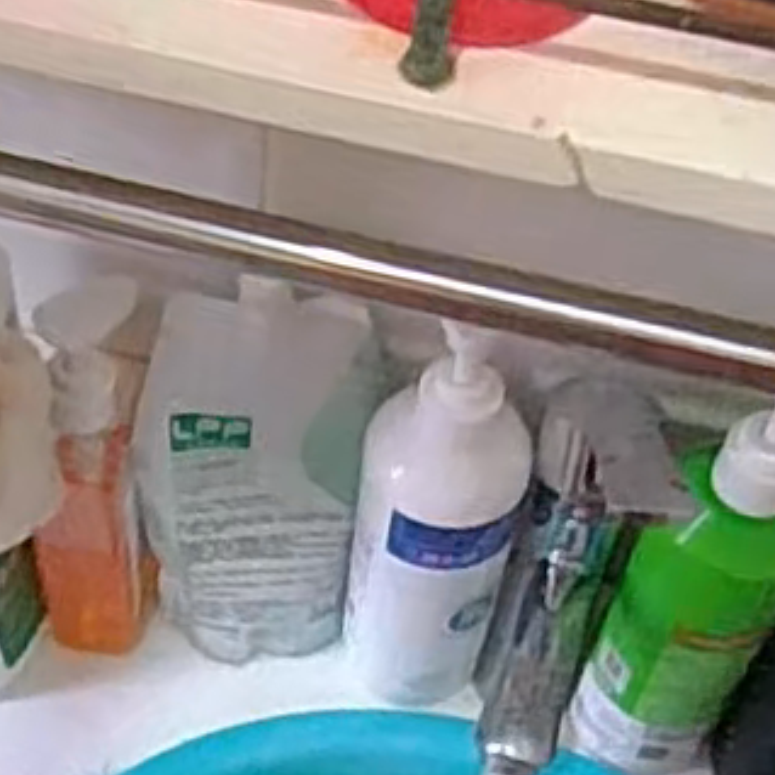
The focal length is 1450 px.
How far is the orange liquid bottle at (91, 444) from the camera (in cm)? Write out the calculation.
Opposite edges: (93, 279), (93, 654)
Physical size ≈ 15.9 cm
Apparent size = 654 - 279 = 375 px
Depth = focal length × physical size / apparent size = 1450 × 15.9 / 375 = 61.5 cm
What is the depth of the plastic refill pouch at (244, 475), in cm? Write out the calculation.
Opposite edges: (280, 289), (218, 661)
Physical size ≈ 15.9 cm
Apparent size = √((280 - 218)² + (661 - 289)²) = 377 px
Depth = focal length × physical size / apparent size = 1450 × 15.9 / 377 = 61.2 cm
